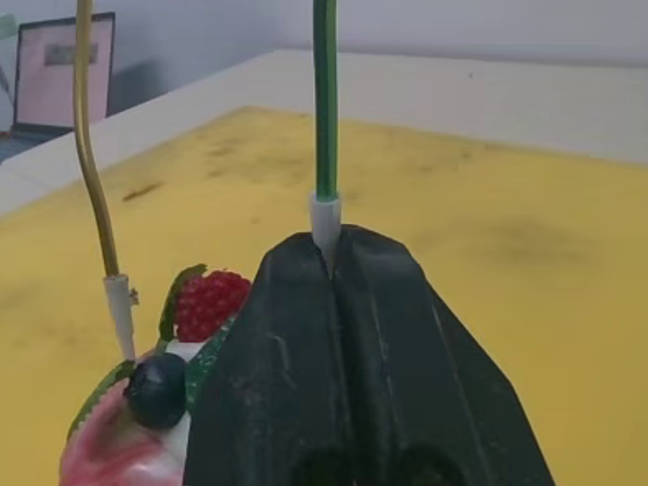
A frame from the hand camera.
**Question:** does the spot at pixel 66,343 sit further than 19 cm away from the lens
Format: JSON
**Answer:** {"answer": true}

**Question:** Estimate how far from the lens the spot at pixel 371,285 is. Answer in cm. Format: JSON
**Answer:** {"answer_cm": 7.7}

**Question:** How far away does the spot at pixel 267,312 sit from the point where this was shot? Answer in cm. Format: JSON
**Answer:** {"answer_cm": 7.3}

**Question:** I'd like the distance from the camera to the spot at pixel 225,404. Answer in cm. Format: JSON
**Answer:** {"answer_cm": 6.5}

